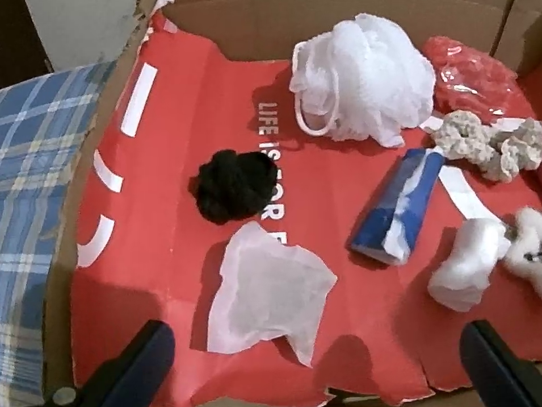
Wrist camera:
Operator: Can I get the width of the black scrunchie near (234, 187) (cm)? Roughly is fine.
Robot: 4
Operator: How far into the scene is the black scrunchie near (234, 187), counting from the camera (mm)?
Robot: 164
